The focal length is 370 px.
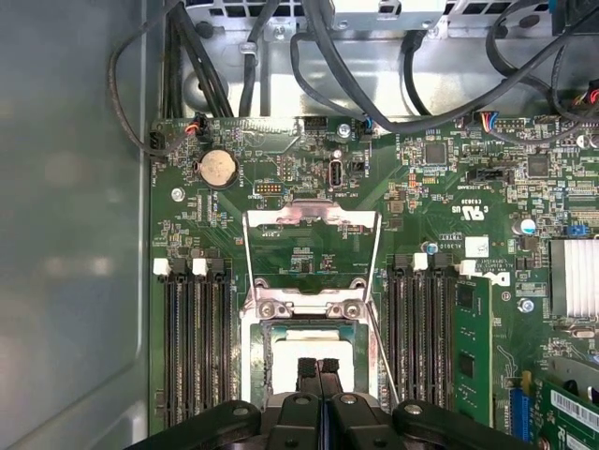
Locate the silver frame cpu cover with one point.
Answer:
(311, 216)

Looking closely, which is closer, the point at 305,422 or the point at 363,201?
the point at 305,422

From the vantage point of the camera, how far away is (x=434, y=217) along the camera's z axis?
8.19 inches

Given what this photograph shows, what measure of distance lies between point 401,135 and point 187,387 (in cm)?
18.5

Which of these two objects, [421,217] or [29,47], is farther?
[421,217]

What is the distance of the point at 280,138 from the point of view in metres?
0.211

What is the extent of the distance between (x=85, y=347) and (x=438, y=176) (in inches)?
7.61

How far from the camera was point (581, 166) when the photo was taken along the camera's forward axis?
20.7 cm

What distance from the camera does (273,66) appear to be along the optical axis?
0.228m

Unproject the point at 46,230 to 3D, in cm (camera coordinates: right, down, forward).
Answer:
(-8.7, 0.0, 12.8)

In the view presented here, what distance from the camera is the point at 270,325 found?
0.202 meters

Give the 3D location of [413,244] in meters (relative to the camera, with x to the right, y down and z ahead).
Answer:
(0.065, 0.008, 0.207)

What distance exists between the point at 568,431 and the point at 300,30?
25.1cm

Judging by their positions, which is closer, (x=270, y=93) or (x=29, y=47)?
(x=29, y=47)

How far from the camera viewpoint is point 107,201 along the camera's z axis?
0.171 metres

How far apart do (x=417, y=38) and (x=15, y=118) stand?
204mm

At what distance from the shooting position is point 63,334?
0.138m

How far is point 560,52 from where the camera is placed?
19.9 centimetres
